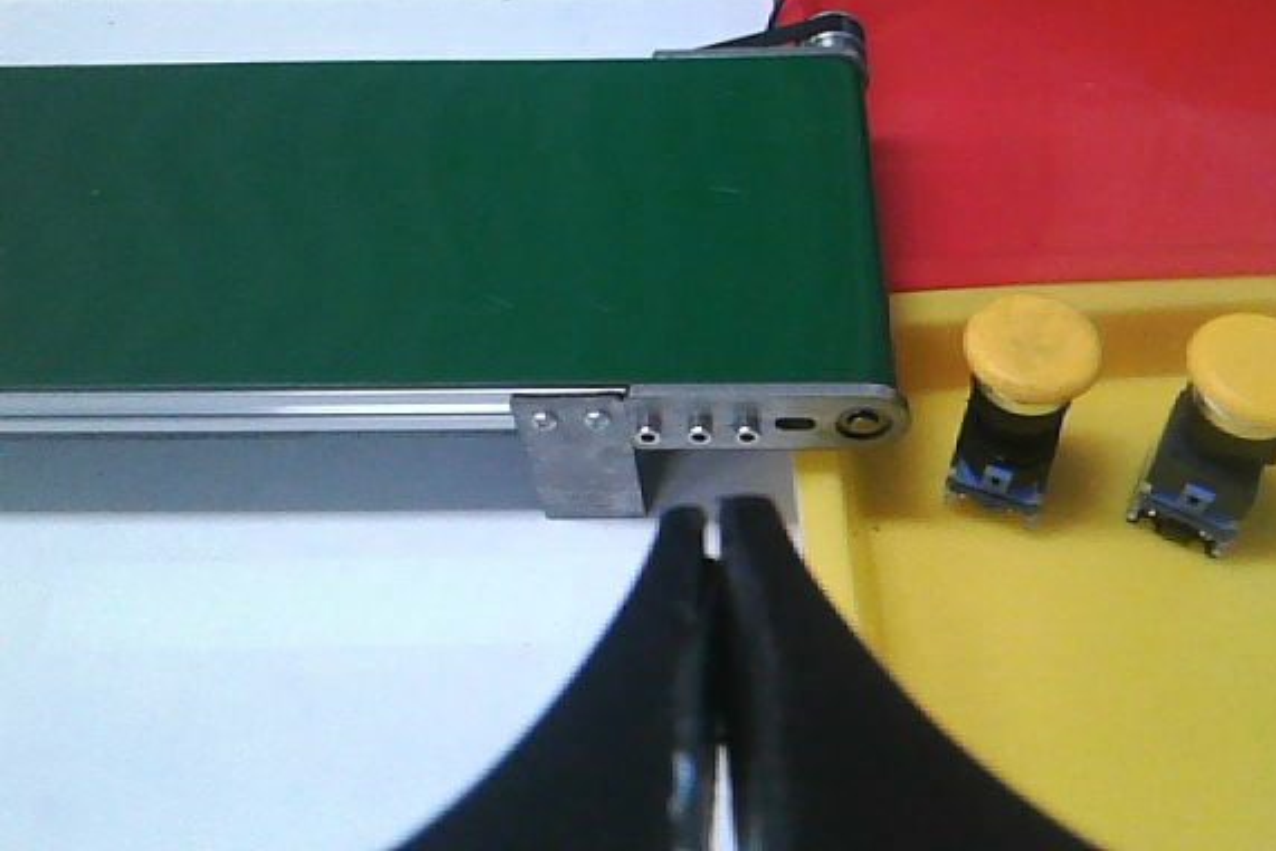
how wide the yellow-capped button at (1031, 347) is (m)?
0.037 meters
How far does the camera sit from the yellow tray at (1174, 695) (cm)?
31.8 centimeters
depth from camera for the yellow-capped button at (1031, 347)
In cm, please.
30.8 centimeters
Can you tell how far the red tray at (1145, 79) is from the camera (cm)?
49.6 centimeters
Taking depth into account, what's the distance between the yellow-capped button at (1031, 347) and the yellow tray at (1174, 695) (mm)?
110 millimeters
